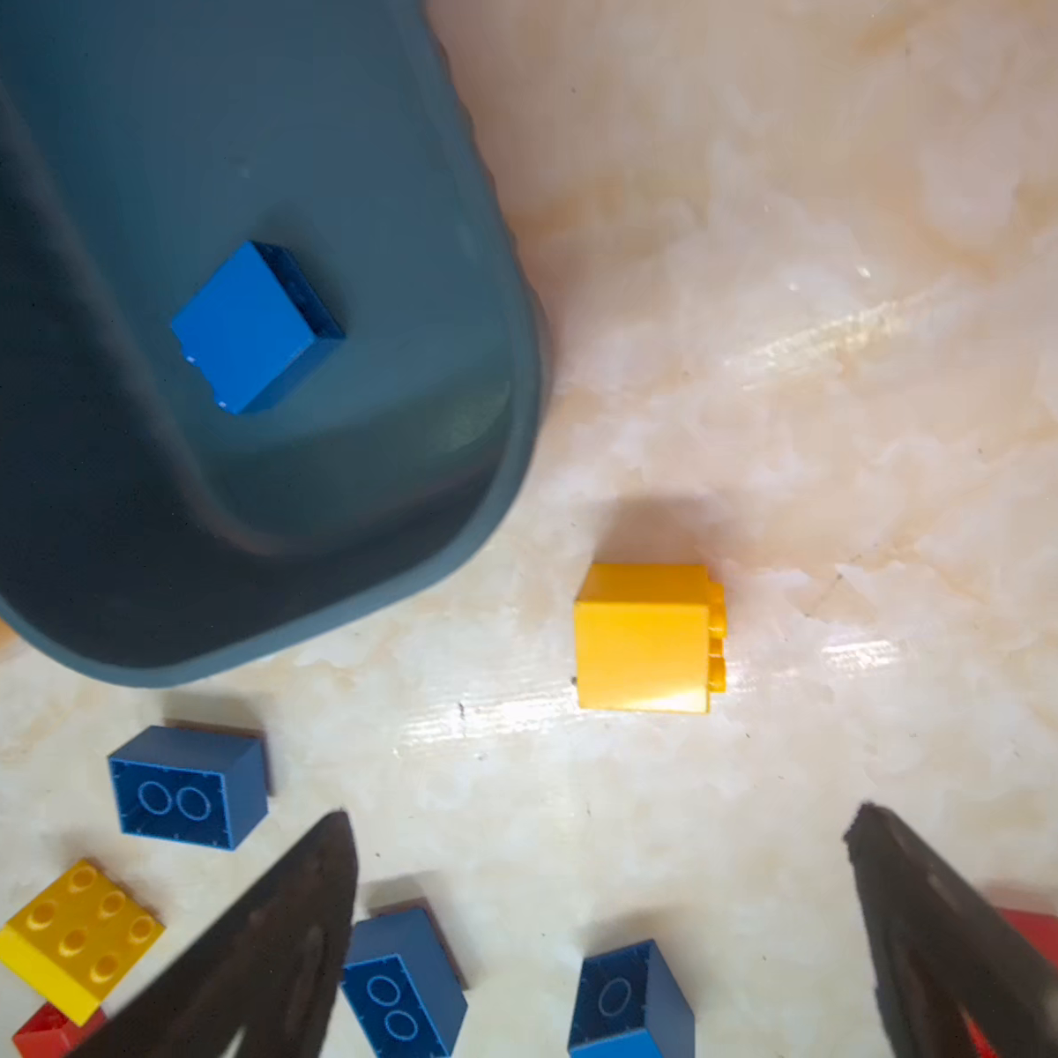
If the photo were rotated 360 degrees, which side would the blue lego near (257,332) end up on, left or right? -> Left.
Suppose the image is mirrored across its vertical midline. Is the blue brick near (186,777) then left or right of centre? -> Right.
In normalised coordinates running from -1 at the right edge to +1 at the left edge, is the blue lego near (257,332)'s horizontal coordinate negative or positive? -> Positive.
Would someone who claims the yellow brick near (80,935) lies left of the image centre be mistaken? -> No.
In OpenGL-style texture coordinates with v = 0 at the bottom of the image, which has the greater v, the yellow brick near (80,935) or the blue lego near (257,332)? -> The blue lego.
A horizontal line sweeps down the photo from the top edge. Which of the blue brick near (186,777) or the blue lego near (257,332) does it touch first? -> The blue lego.
